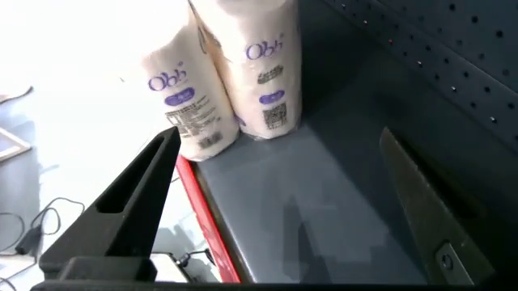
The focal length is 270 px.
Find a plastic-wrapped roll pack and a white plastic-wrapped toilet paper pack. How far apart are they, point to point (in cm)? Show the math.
Plastic-wrapped roll pack: pixel (251, 27), depth ≈ 18.9 cm
White plastic-wrapped toilet paper pack: pixel (180, 81), depth ≈ 20.2 cm
Gap across the image ≈ 6.5 cm
Depth gap = 20.2 - 18.9 = 1.3 cm
Distance = √(gap across the image² + depth gap²) = √(6.5² + 1.3²) = 6.6 cm
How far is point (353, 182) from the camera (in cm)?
28.2
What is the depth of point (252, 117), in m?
0.276
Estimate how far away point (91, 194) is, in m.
1.282
